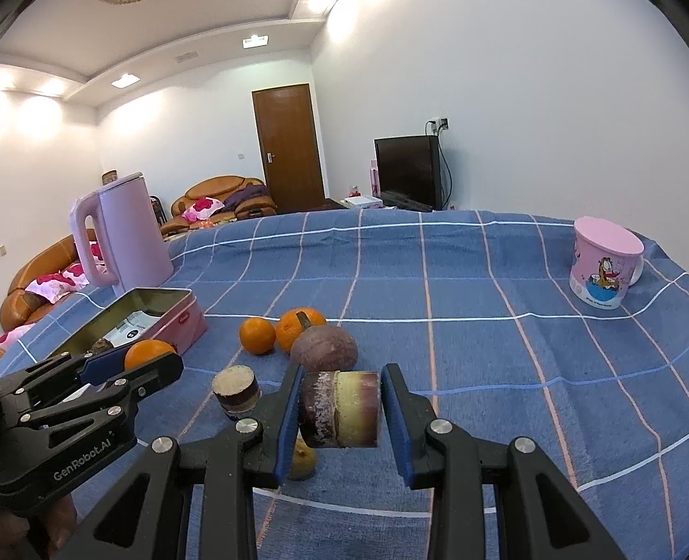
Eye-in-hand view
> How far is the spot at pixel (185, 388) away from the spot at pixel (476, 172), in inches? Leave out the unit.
61.1
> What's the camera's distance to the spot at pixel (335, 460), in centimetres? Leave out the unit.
15.0
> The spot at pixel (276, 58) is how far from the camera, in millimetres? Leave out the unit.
3367
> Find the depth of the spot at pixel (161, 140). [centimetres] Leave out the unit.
327.7
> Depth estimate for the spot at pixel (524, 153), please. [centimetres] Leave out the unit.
97.6
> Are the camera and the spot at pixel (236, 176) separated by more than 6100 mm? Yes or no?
No
